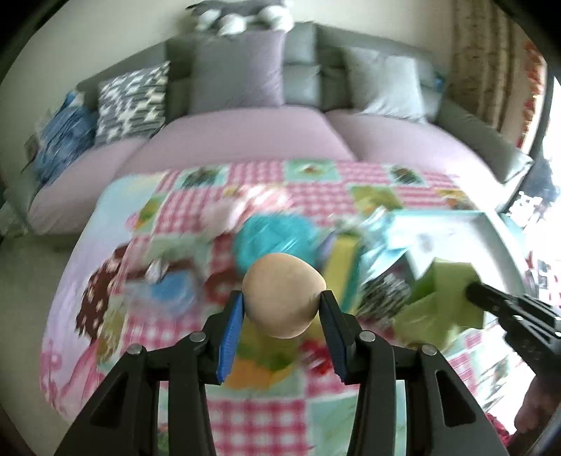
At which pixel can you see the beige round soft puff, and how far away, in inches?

(x=282, y=298), 4.7 inches

